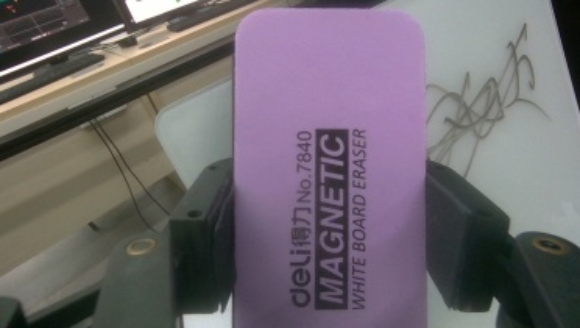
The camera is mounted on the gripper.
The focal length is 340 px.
(1) Let me know whether pixel (x=445, y=14) is farther from the camera than 0.3 metres.
Solution: no
(2) Is it the case that pixel (x=178, y=221) is closer to the camera than pixel (x=66, y=72)?
Solution: yes
(3) Pixel (x=465, y=146) is how far from the camera, in m?
Solution: approximately 0.163 metres
(4) what is distance of pixel (x=459, y=135) to the camera
Give it in m.
Solution: approximately 0.161 metres
(5) How far is pixel (x=178, y=221) to the eraser near (x=332, y=169), in m?
Solution: approximately 0.038 metres
(6) Compare the depth of pixel (x=86, y=52) and pixel (x=345, y=83). Which is farther?
Solution: pixel (x=86, y=52)
(7) how far is it pixel (x=86, y=52) to pixel (x=66, y=72)
Give it in m.
Solution: approximately 0.211 metres
(8) Judge whether the eraser near (x=332, y=169) lies more than 0.056 metres away from the camera.
Solution: yes
